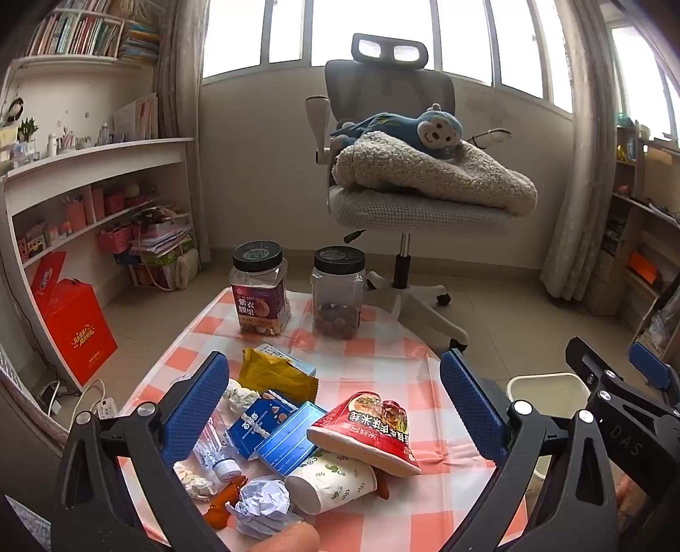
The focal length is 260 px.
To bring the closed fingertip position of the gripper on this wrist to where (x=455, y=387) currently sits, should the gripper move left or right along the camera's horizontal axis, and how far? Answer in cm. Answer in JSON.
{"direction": "right", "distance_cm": 4.8}

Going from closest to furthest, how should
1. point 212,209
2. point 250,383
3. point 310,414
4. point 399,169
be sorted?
point 310,414 → point 250,383 → point 399,169 → point 212,209

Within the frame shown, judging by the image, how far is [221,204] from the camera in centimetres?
129.6

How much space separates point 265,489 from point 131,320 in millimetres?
1124

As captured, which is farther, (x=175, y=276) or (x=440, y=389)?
(x=175, y=276)

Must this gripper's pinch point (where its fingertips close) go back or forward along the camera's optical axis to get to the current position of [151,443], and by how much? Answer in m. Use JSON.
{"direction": "back", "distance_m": 0.084}

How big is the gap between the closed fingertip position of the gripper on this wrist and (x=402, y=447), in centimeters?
20.6

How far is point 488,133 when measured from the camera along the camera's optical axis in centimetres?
60.1

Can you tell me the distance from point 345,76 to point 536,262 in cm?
144.9

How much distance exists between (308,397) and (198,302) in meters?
0.944

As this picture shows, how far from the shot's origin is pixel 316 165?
118.5 cm

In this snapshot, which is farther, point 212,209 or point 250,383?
point 212,209

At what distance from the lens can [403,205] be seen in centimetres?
50.7

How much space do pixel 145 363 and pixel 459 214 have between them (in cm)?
106.0

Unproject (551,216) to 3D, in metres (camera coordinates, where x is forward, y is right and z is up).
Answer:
(1.116, 1.273, 0.380)

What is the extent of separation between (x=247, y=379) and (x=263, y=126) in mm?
1200

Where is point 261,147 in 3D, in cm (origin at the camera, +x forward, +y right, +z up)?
(115.5, -36.7, 67.3)

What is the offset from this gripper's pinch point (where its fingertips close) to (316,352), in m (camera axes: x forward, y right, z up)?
(0.335, -0.033, -0.095)

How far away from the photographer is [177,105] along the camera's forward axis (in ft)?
3.051

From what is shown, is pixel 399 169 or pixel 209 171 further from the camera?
pixel 209 171

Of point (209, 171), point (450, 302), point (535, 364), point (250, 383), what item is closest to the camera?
point (250, 383)

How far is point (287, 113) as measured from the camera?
1.073m

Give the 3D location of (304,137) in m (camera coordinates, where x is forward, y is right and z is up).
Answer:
(1.126, -0.146, 0.694)

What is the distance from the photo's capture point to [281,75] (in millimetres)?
981

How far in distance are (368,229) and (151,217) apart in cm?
107.6

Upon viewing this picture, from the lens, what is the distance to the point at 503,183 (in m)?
0.500

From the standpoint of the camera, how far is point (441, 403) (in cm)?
35.6
